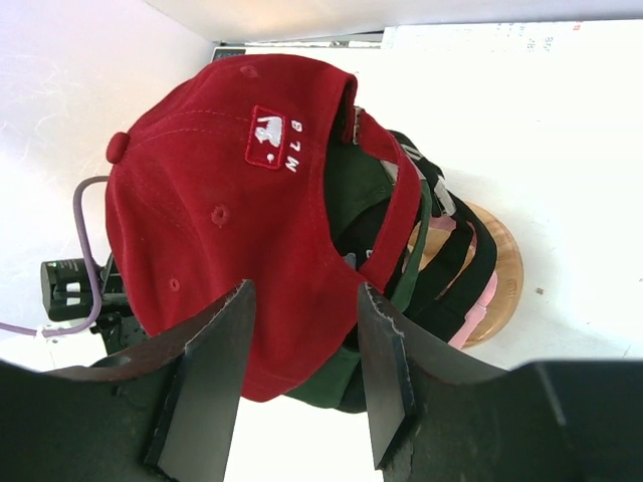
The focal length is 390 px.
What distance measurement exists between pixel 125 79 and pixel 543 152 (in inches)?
28.30

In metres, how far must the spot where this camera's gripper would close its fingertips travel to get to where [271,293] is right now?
0.04

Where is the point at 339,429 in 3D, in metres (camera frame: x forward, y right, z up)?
(0.471, 0.021, -0.219)

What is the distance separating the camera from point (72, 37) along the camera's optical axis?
0.66 m

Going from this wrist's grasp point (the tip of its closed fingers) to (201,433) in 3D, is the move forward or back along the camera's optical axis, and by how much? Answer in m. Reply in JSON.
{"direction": "back", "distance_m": 0.064}

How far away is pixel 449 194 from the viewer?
242 mm

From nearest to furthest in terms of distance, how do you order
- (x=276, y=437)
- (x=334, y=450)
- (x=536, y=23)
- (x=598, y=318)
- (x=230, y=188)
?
(x=230, y=188)
(x=598, y=318)
(x=536, y=23)
(x=334, y=450)
(x=276, y=437)

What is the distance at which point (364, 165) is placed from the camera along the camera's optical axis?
0.21m

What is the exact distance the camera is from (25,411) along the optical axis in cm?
4.0

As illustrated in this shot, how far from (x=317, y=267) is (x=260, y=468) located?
0.47 m

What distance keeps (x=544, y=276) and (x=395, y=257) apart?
0.23m

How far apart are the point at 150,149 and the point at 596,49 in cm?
39.6

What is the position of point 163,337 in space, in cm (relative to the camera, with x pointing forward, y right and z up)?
(9.2, -3.7, -2.1)

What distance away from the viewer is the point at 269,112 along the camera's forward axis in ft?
0.61

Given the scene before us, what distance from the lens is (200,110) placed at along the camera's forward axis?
185mm

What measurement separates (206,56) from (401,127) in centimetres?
54.5

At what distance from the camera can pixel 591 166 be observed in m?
0.34

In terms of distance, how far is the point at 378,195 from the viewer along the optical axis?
208 millimetres

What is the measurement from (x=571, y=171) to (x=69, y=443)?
0.41 m

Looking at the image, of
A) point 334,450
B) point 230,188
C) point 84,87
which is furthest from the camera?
point 84,87

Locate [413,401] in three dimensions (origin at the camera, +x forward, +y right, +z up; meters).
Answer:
(0.065, 0.015, -0.025)

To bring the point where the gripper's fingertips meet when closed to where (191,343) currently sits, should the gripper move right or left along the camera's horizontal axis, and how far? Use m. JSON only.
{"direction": "left", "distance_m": 0.022}

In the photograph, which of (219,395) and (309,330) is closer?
(219,395)

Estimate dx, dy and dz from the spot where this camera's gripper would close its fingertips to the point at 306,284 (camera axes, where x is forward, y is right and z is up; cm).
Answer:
(3.5, -0.1, -0.1)

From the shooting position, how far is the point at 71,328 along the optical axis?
1.527ft

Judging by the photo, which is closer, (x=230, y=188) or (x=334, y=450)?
(x=230, y=188)
